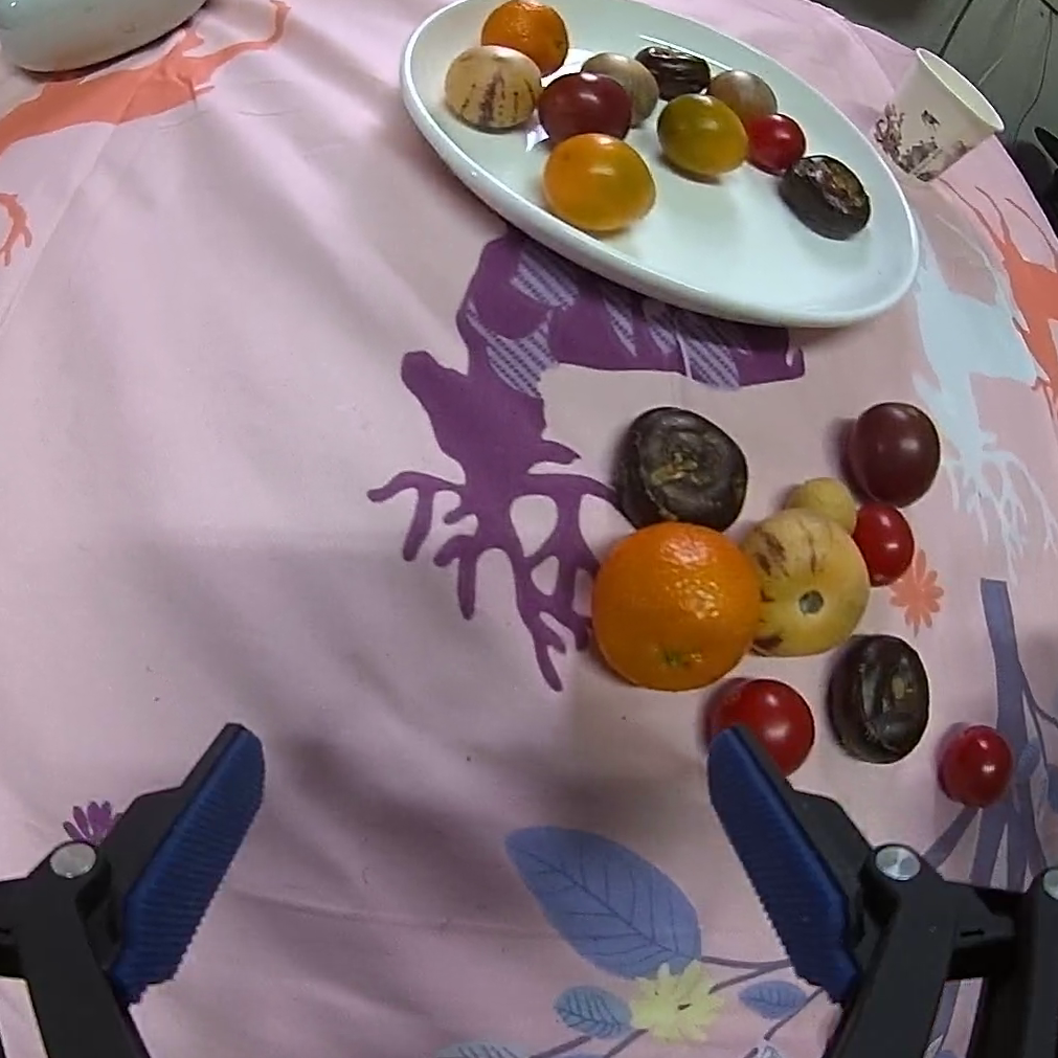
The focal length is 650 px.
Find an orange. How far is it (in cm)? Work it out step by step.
Location: (678, 597)
Endpoints: (676, 522), (676, 690)
Size in pixels = 690 - 522 = 168 px
Physical size ~ 4.4 cm
Distance from the camera = focal length * physical size / size in pixels = 650 * 4.4 / 168 = 17.0 cm
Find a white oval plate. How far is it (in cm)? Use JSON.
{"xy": [724, 247], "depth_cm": 24.0}
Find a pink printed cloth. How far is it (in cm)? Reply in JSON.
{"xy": [143, 408], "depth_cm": 18.4}
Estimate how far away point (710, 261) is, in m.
0.23
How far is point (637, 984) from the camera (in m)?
0.16
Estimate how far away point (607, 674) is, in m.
0.18
